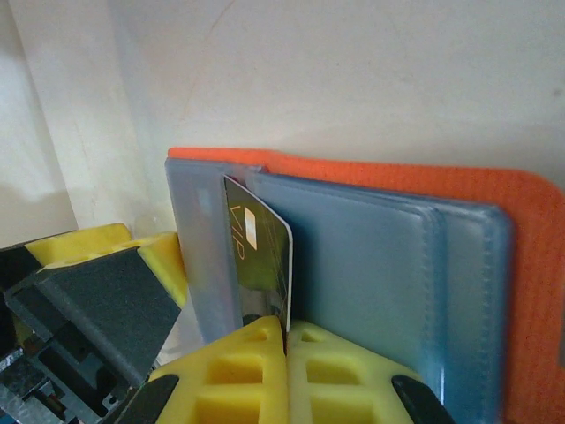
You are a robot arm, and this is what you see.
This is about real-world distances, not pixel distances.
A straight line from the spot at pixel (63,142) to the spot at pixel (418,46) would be 0.44 m long.
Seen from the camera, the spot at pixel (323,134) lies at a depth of 0.08 m.
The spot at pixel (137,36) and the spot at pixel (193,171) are 0.07 m apart.
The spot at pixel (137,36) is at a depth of 0.15 m.
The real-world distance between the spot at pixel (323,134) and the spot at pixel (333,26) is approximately 0.02 m.
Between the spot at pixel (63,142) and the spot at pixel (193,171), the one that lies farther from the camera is the spot at pixel (63,142).
